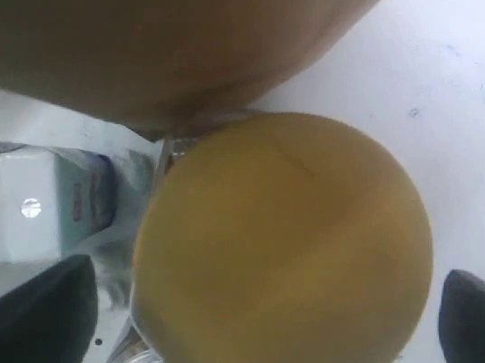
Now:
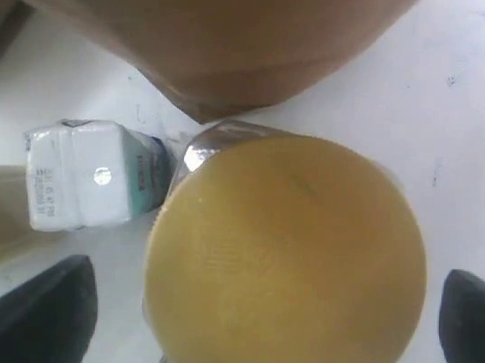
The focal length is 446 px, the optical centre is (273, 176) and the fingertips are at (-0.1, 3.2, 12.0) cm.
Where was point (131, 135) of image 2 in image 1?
[69, 160]
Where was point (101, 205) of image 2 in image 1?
[27, 239]
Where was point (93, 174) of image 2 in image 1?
[21, 206]
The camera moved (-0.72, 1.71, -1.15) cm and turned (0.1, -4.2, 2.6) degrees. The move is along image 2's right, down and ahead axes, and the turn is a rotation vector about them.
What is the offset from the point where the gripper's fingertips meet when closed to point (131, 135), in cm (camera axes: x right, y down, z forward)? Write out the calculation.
Match in image 1: (69, 160)
Lens distortion: small
Corrected for the turn = (69, 160) rotated by (-0.1, 4.2, -2.6) degrees = (107, 170)
Shift in y = 170 - 135 = 35 px
Pixels from centre = 170 - 176 = -6 px
Depth = (focal length * move down - pixels from centre * move ahead) / shift = (446 * 1.71 - (-6) * (-1.15)) / 35 = (762.66 - 6.9) / 35 = 755.76 / 35 = 21.6 cm
Right of the camera = (x - centre x) * depth / focal length = (131 - 273) * 21.6 / 446 = -6.9 cm
Down from the camera = (y - centre y) * depth / focal length = (135 - 176) * 21.6 / 446 = -2.0 cm
Offset = (right, down, depth) - fingertips = (-6.9, -2.0, 21.6) - (-0.1, 3.2, 12.0) = (-6.8, -5.2, 9.6) cm
Between the fingers? no
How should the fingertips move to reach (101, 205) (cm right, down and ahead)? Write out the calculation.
Match in image 1: (27, 239)
Lens distortion: small
Corrected for the turn = (27, 239) rotated by (-0.1, 4.2, -2.6) degrees = (71, 247)
Shift in y = 247 - 205 = 42 px
Pixels from centre = 247 - 176 = 71 px
Depth = (focal length * move down - pixels from centre * move ahead) / shift = (446 * 1.71 - 71 * (-1.15)) / 42 = (762.66 - (-81.65)) / 42 = 844.31 / 42 = 20.1 cm
Right of the camera = (x - centre x) * depth / focal length = (101 - 273) * 20.1 / 446 = -7.8 cm
Down from the camera = (y - centre y) * depth / focal length = (205 - 176) * 20.1 / 446 = 1.3 cm
Offset = (right, down, depth) - fingertips = (-7.8, 1.3, 20.1) - (-0.1, 3.2, 12.0) = (-7.7, -1.9, 8.1) cm
Between the fingers? no
